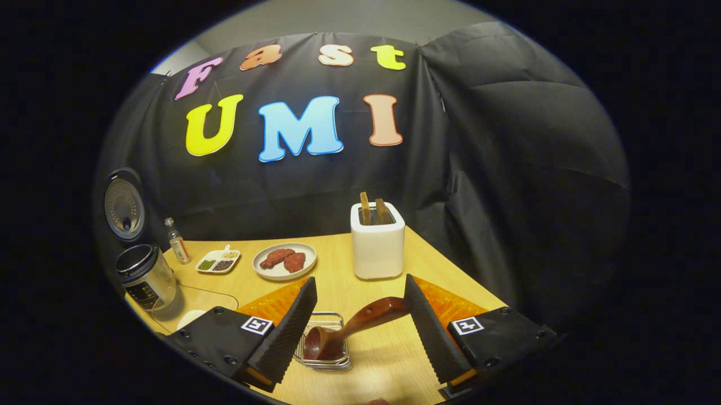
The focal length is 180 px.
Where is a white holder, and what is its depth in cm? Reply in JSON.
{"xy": [378, 244], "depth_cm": 38.6}
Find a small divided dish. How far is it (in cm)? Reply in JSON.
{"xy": [218, 261], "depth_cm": 45.8}
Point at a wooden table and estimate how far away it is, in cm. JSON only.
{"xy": [434, 269], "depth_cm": 43.9}
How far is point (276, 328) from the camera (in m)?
0.063
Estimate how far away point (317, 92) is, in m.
0.651
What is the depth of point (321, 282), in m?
0.417
